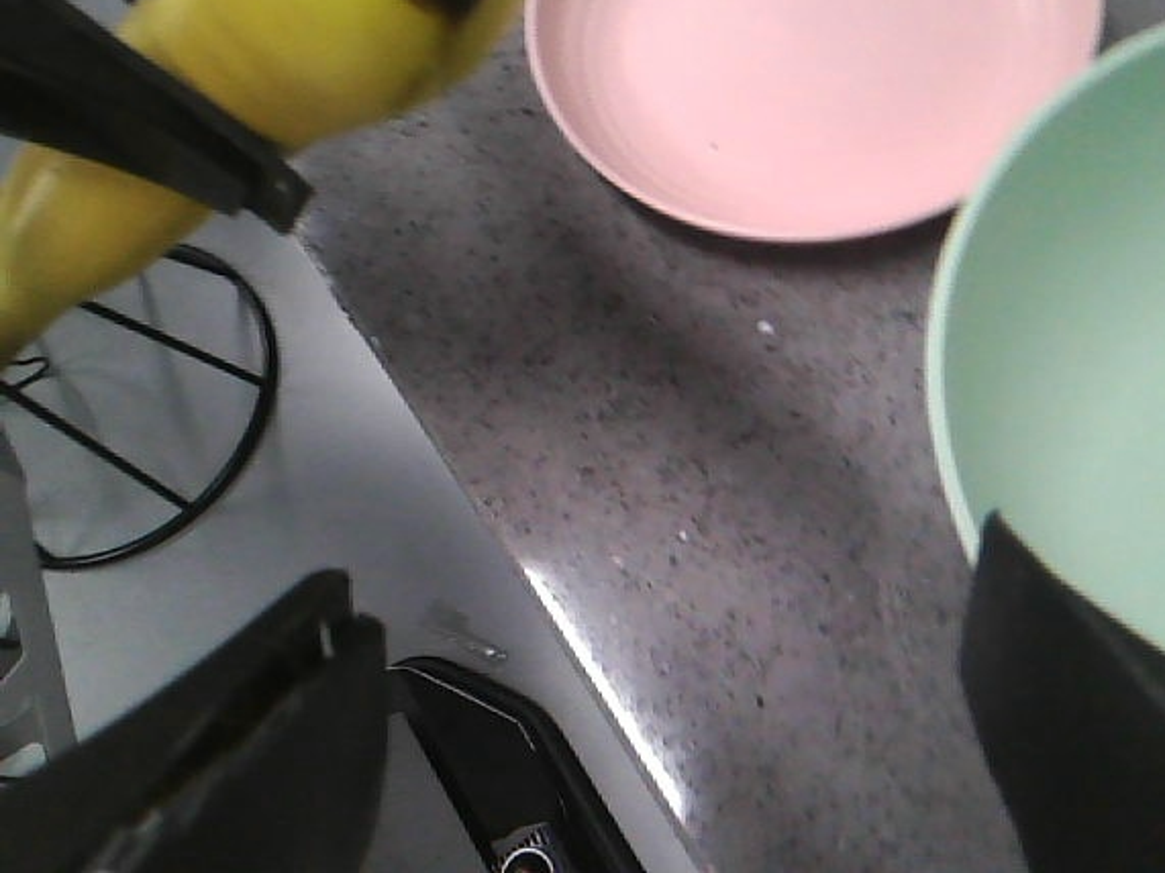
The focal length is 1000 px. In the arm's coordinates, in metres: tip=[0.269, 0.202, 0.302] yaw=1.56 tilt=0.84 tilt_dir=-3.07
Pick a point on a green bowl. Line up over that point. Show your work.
Green bowl: pixel (1117, 357)
Going straight down, the gripper lands at: (736, 778)
Gap right in the image ≈ 0.113 m
Gap up in the image ≈ 0.102 m
Image right, in the arm's axes = (cos(yaw), sin(yaw)) = (cos(1.56), sin(1.56)) = (0.011, 1.000)
Image up, in the arm's axes = (-sin(yaw), cos(yaw)) = (-1.000, 0.011)
Move = gap right × image right + gap up × image up = 0.113 × (0.011, 1.000) + 0.102 × (-1.000, 0.011) = (-0.101, 0.114) m
New position = tip + move = (0.269, 0.202) + (-0.101, 0.114) = (0.168, 0.316) m
Length of the move = √((-0.101)² + 0.114²) = 0.152 m
Lined up to begin with (within 0.02 m)? 0.152 ≥ 0.02, so no
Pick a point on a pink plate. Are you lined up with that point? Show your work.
Pink plate: pixel (778, 66)
Going straight down, the gripper lands at: (736, 778)
Gap right in the image ≈ 0.029 m
Gap up in the image ≈ 0.238 m
Image right, in the arm's axes = (cos(yaw), sin(yaw)) = (cos(1.56), sin(1.56)) = (0.011, 1.000)
Image up, in the arm's axes = (-sin(yaw), cos(yaw)) = (-1.000, 0.011)
Move = gap right × image right + gap up × image up = 0.029 × (0.011, 1.000) + 0.238 × (-1.000, 0.011) = (-0.238, 0.032) m
New position = tip + move = (0.269, 0.202) + (-0.238, 0.032) = (0.031, 0.234) m
Length of the move = √((-0.238)² + 0.032²) = 0.240 m
Lined up (within 0.02 m)? 0.240 ≥ 0.02, so no
